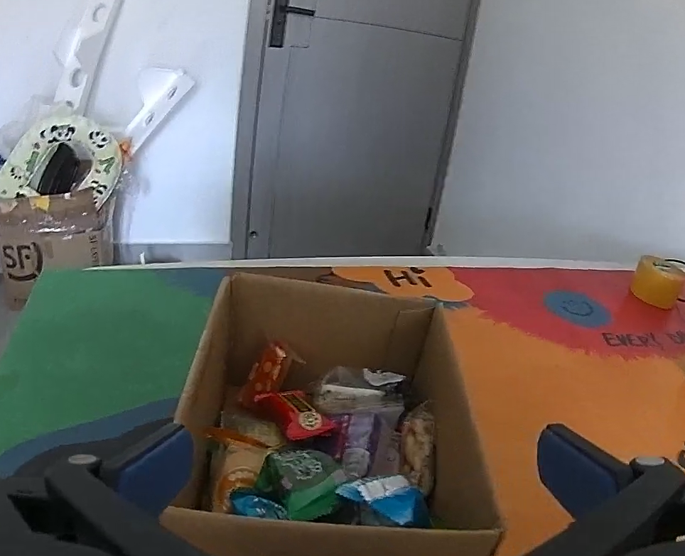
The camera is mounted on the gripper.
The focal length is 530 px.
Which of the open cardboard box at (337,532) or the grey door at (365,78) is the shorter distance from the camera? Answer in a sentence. Of the two, the open cardboard box at (337,532) and the grey door at (365,78), the one nearest the camera is the open cardboard box.
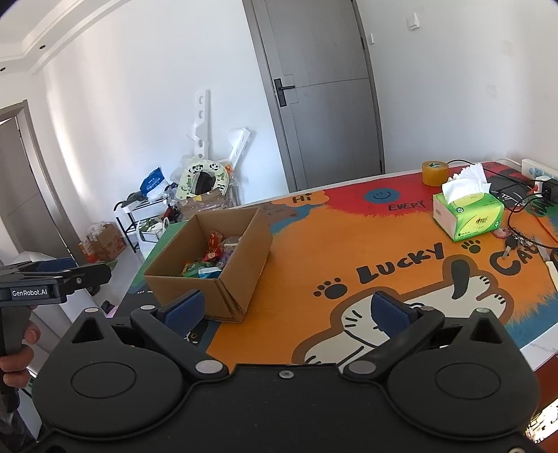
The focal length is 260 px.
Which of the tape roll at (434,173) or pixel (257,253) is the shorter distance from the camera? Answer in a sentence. Of the two, the tape roll at (434,173) and pixel (257,253), the one nearest the camera is pixel (257,253).
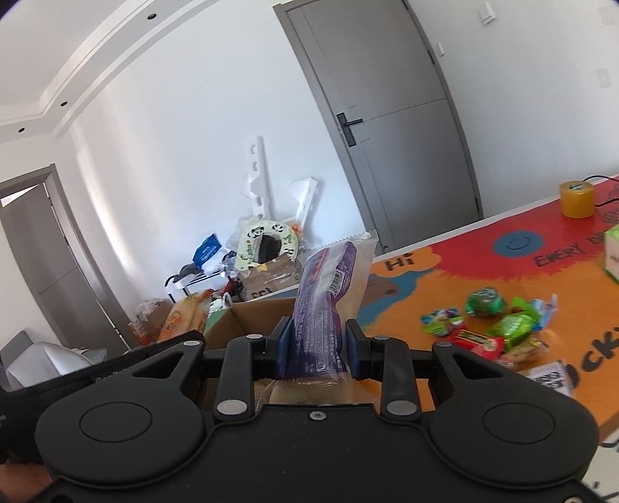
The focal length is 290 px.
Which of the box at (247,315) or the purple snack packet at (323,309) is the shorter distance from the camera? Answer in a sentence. Of the two, the box at (247,315) and the purple snack packet at (323,309), the one nearest the camera is the purple snack packet.
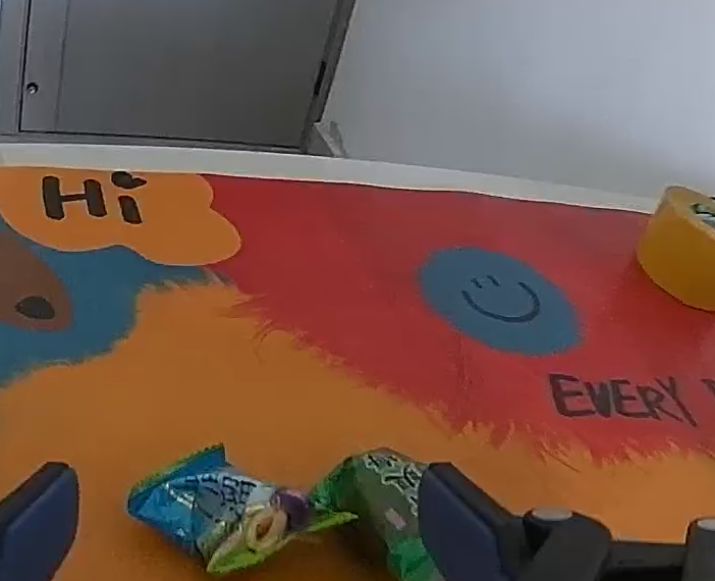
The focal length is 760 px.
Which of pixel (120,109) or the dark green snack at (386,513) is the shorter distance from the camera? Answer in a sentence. Of the two, pixel (120,109) and the dark green snack at (386,513), the one nearest the camera is the dark green snack at (386,513).
